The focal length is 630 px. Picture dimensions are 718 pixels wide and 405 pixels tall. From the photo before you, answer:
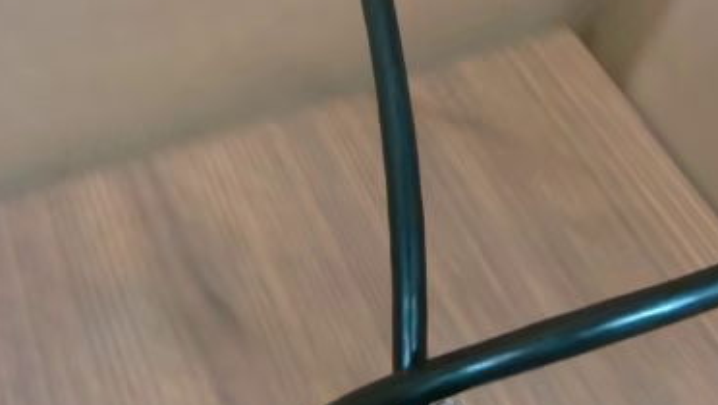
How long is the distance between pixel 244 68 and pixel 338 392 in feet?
0.577

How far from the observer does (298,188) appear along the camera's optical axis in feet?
1.104

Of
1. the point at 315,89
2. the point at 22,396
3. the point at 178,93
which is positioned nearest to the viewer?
the point at 22,396

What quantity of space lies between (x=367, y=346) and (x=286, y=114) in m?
0.143

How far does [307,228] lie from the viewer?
1.062 feet

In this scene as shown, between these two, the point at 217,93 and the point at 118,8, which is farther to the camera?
the point at 217,93

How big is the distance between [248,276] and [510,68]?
8.07 inches

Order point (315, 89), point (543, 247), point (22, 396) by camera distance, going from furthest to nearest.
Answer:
point (315, 89) > point (543, 247) > point (22, 396)

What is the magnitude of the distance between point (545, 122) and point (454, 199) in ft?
0.261

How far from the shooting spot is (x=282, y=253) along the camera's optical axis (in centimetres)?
31.6

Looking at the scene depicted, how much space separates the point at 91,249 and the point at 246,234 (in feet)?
0.240

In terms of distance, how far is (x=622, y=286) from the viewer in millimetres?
308

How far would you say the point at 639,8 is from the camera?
34.8 cm

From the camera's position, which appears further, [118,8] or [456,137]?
[456,137]

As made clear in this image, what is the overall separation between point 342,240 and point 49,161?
0.511ft

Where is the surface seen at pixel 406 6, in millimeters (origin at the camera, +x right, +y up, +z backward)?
(27, 110, -356)

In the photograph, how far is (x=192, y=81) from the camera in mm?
338

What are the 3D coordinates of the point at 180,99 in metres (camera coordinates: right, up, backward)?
(-0.093, 0.054, -0.345)

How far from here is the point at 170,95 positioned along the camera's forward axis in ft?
1.118

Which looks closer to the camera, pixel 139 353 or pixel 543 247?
pixel 139 353

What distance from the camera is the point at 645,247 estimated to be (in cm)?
32.0

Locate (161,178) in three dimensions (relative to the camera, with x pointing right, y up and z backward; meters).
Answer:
(-0.102, 0.012, -0.338)

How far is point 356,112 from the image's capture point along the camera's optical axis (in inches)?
14.34
